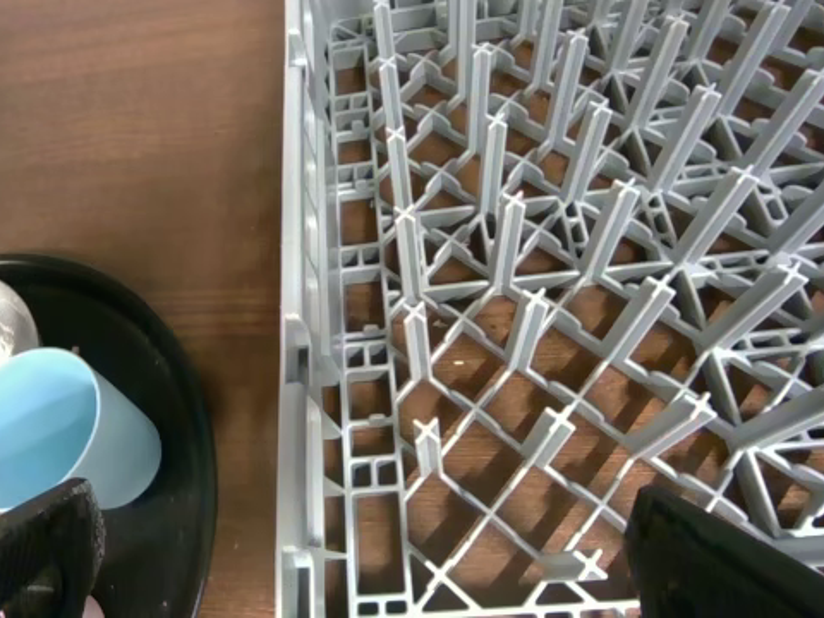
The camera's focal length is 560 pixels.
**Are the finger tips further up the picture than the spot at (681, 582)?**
Yes.

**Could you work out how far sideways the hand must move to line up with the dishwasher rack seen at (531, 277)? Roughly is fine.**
Around 101 mm to the right.

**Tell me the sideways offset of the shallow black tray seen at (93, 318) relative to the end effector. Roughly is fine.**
From here, 185 mm to the left.

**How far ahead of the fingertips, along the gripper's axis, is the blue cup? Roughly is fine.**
The blue cup: 178 mm.

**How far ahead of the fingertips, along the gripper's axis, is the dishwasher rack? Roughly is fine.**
About 241 mm, forward only.

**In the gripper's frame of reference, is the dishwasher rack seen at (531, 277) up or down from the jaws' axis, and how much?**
Shift 51 mm down.

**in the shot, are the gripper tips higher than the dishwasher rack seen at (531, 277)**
No.

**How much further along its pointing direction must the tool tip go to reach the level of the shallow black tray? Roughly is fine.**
271 mm.

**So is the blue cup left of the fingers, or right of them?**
Going by the photo, left.

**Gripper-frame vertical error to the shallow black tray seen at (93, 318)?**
Shift 94 mm down.

